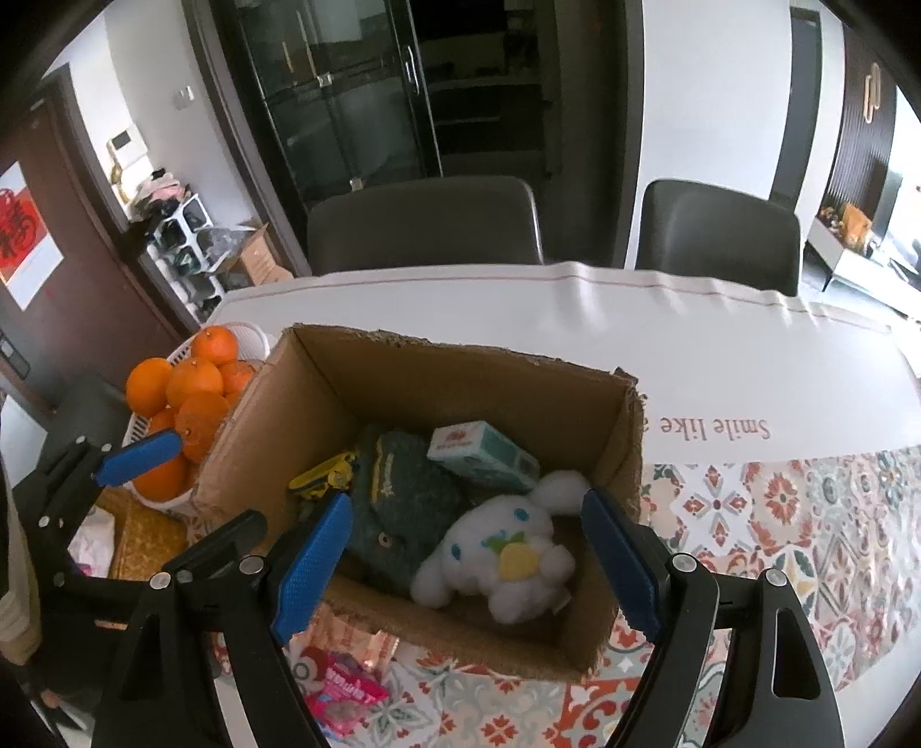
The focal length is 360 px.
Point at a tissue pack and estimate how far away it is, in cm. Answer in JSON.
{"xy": [483, 454], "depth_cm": 22.5}
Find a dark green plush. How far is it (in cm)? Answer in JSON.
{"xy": [404, 493], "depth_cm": 23.9}
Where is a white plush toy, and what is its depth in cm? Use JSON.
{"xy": [507, 557], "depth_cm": 20.2}
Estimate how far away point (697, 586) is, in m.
0.06
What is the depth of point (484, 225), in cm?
45.6
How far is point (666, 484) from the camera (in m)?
0.28
